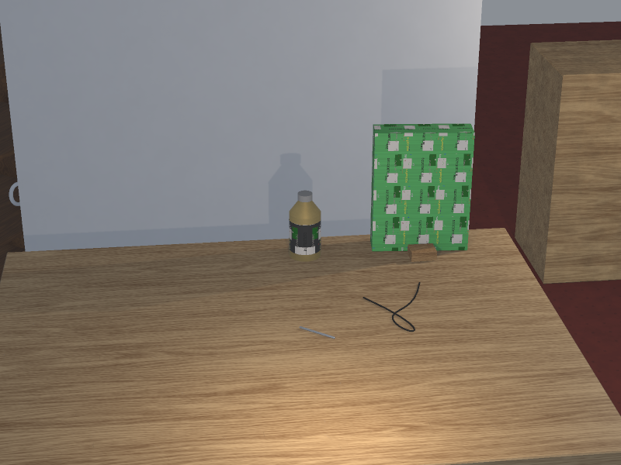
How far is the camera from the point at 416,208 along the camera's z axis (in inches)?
97.44

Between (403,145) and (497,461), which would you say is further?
(403,145)

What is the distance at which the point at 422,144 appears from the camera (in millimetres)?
2415

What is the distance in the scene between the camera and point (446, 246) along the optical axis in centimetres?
251.4

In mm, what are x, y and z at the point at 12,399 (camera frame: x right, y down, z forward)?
(-491, 276, 2013)

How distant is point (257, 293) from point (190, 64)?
2.139 feet

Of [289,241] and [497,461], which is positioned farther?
[289,241]

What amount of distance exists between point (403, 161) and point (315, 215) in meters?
0.205

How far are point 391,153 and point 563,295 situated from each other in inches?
70.39

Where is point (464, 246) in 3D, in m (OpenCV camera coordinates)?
(0.317, 0.030, 2.515)

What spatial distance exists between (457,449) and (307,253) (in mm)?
688

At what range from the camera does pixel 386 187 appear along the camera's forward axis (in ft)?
8.047

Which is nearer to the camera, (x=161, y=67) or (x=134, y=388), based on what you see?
(x=134, y=388)

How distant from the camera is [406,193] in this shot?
246.0cm

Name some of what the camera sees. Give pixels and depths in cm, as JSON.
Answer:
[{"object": "bottle", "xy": [304, 229], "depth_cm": 244.1}]

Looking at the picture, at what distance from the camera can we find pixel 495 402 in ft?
6.586

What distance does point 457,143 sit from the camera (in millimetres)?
2417

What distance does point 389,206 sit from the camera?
97.29 inches
